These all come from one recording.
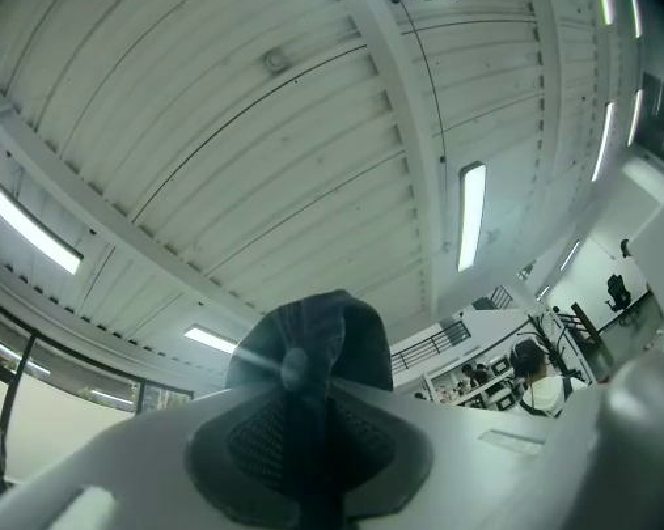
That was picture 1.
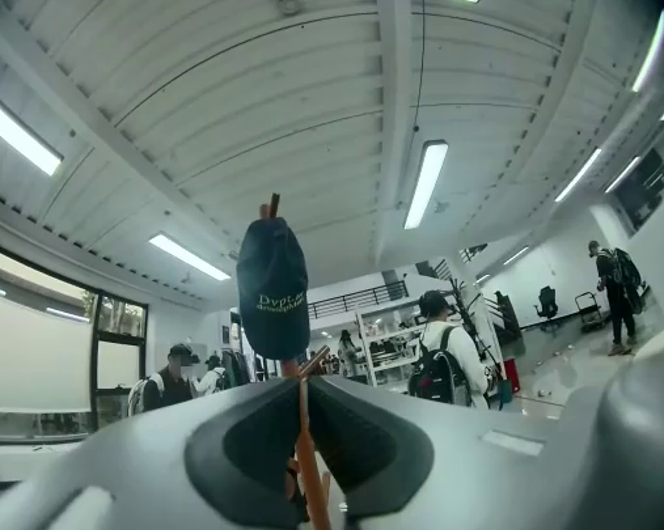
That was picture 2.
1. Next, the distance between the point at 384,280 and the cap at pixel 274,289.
8.03 m.
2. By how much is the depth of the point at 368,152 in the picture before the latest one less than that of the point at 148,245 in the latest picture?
0.60 m.
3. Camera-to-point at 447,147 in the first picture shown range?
1.35 m.
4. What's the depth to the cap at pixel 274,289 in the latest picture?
0.28 m.
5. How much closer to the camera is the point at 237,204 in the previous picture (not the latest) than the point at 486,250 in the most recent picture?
3.98 m.
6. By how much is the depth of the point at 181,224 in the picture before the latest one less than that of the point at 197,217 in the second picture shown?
0.51 m.
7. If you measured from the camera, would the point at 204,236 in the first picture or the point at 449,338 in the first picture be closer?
The point at 204,236 in the first picture.
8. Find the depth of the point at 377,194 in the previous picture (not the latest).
1.48 m.
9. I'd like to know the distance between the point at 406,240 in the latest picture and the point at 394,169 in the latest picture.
1.93 m.
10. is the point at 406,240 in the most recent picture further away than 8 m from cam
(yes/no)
No.
